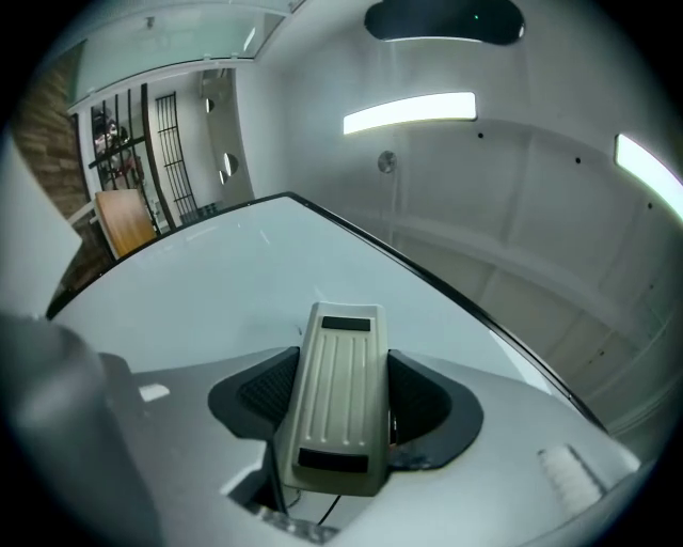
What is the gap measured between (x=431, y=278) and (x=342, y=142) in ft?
5.76

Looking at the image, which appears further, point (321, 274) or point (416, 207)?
point (416, 207)

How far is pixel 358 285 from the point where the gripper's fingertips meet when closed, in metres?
0.08

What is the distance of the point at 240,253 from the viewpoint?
0.20 metres

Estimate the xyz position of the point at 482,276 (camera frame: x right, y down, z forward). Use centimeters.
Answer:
(116.4, 3.5, 110.5)

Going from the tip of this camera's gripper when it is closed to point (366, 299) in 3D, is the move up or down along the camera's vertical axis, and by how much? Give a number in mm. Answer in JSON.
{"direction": "up", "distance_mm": 24}

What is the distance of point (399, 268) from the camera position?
0.21 meters

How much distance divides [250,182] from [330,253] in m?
2.45

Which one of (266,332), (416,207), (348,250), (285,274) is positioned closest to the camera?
(266,332)

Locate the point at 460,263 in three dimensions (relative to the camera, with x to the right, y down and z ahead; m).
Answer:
(1.010, -0.075, 1.219)

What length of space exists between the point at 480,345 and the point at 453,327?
38 mm

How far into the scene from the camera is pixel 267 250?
0.20 m

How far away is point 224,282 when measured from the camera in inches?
6.25

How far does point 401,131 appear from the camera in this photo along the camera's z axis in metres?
1.04

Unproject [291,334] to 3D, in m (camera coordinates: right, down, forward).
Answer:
(-0.045, 0.054, 0.130)

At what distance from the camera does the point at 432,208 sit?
3.976ft

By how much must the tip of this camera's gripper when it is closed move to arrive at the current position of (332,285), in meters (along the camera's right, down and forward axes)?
(-0.006, -0.038, 0.067)

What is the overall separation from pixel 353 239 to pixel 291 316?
0.489 ft

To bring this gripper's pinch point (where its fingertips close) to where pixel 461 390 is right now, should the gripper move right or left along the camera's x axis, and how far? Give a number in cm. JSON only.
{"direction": "right", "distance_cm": 4.9}

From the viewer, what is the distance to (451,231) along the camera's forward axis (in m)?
1.18

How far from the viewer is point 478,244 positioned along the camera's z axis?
1060mm

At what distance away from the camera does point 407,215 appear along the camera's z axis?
1.39m

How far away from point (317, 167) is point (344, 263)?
6.471ft

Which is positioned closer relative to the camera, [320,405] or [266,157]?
[320,405]

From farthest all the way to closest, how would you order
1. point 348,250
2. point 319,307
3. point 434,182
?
1. point 434,182
2. point 348,250
3. point 319,307

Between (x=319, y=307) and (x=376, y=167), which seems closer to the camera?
(x=319, y=307)

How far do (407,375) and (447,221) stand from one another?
4.795 ft
